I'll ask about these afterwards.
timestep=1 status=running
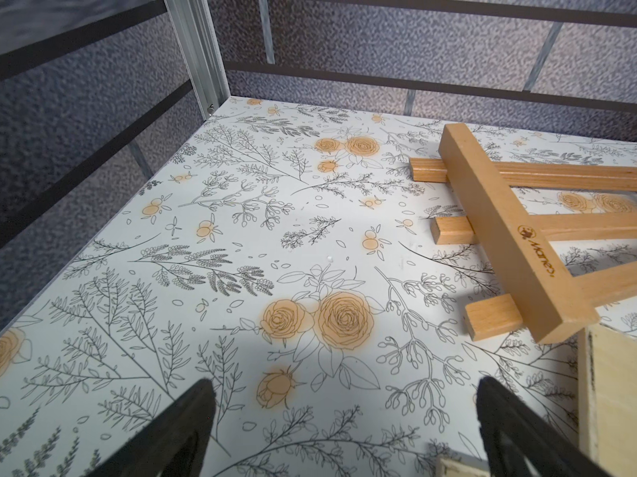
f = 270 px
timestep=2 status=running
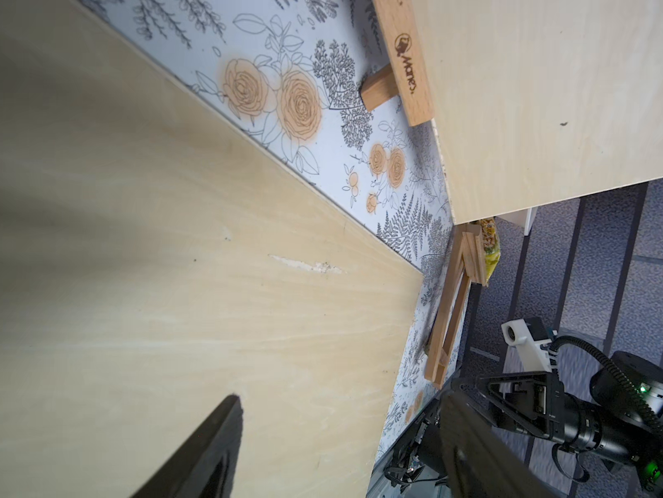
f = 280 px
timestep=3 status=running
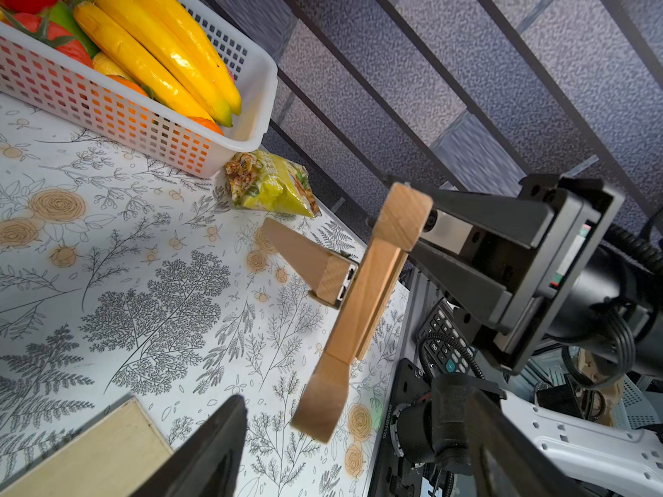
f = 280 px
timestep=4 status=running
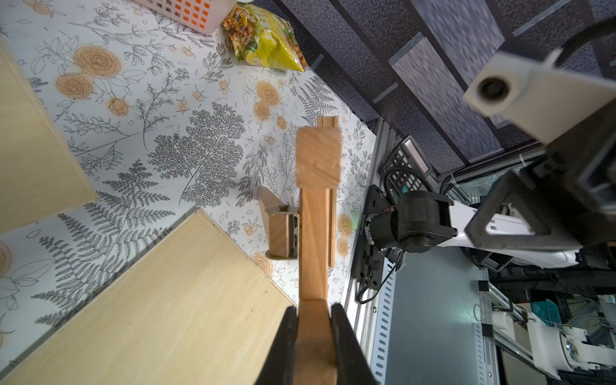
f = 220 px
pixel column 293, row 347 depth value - 68 millimetres.
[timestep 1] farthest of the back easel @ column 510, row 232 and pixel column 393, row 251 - Pixel column 393, row 251.
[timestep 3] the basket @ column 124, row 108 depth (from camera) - 314 millimetres.
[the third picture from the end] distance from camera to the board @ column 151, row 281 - 127 millimetres.
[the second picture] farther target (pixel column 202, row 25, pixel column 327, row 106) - Pixel column 327, row 106.
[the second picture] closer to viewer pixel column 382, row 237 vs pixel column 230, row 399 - Pixel column 230, row 399.
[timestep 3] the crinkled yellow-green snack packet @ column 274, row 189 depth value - 416 millimetres.
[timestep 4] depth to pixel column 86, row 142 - 230 millimetres.
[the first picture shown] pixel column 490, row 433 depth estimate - 79 millimetres.
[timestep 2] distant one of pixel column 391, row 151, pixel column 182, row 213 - Pixel column 391, row 151.
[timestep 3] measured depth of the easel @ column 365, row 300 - 120 millimetres.
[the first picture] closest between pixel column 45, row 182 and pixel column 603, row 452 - Pixel column 603, row 452.
